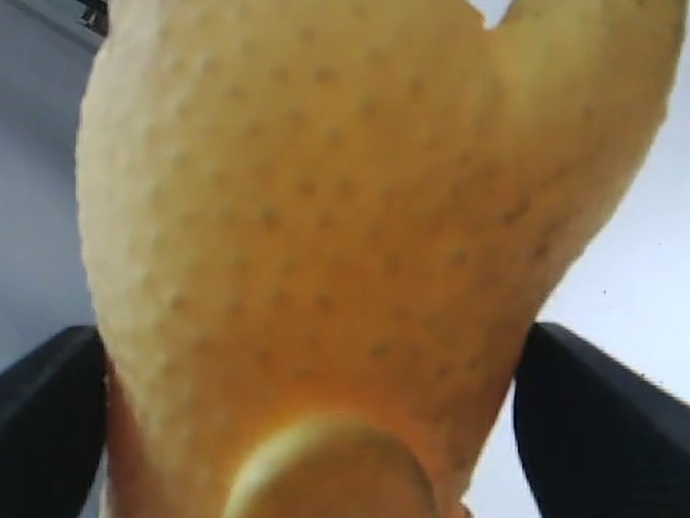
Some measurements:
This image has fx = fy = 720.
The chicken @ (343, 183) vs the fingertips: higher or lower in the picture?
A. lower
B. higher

B

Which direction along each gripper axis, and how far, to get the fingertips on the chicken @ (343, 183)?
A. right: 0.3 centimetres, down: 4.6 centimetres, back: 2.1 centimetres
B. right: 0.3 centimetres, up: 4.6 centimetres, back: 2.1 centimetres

B

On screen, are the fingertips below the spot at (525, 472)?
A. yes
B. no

B

